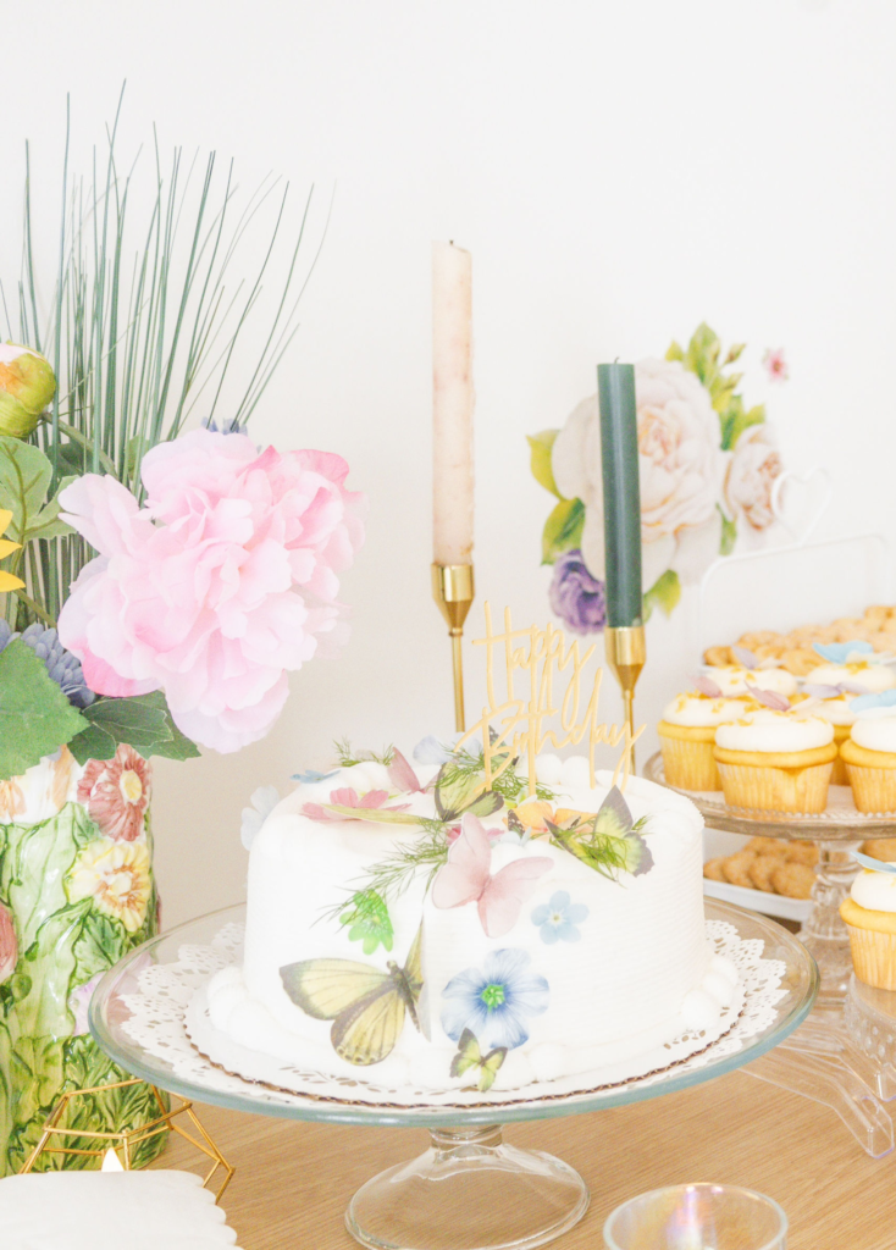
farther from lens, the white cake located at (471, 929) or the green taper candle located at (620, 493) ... green taper candle
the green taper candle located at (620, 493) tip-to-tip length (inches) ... 6
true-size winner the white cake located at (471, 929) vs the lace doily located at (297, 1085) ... lace doily
